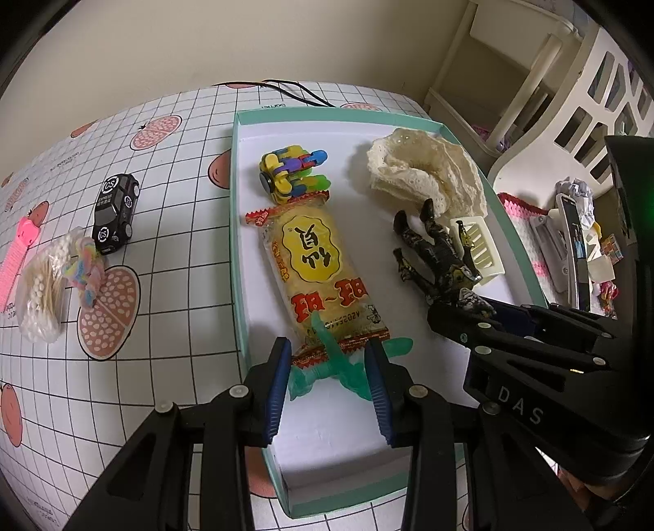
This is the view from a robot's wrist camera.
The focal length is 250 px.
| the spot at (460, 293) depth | 13 cm |
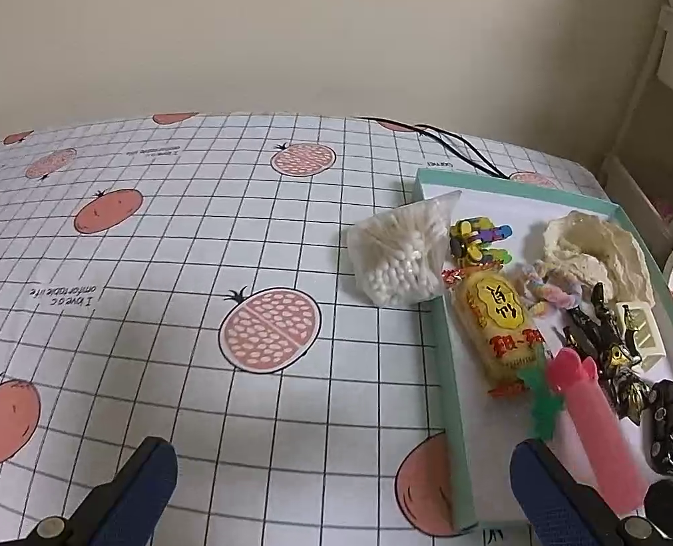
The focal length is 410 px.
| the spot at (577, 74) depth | 45 cm |
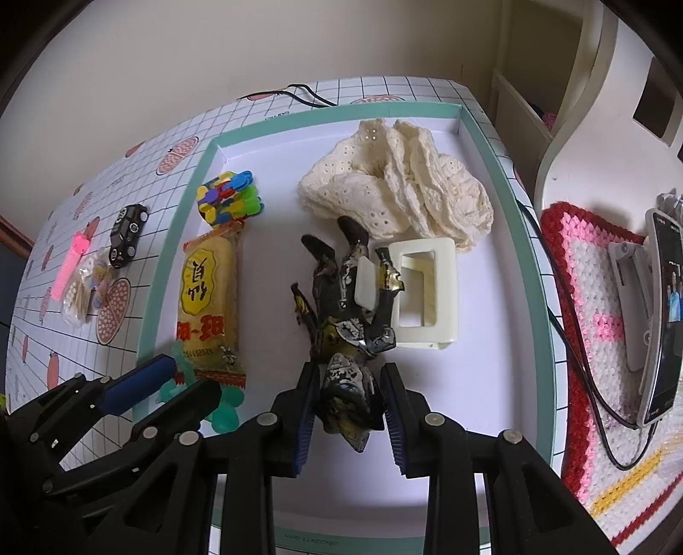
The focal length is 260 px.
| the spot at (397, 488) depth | 12 cm |
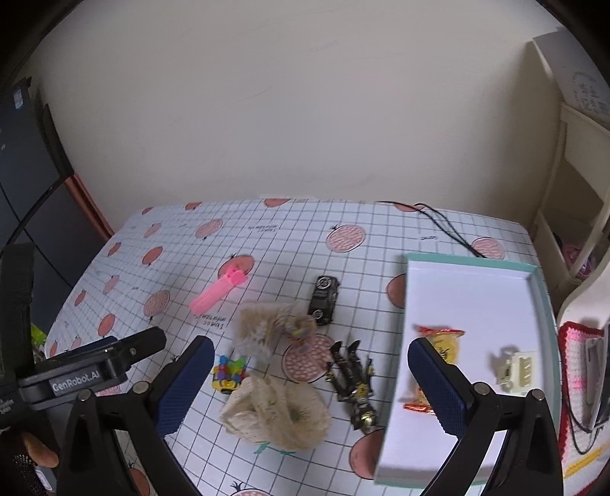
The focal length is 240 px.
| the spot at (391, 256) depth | 35 cm |
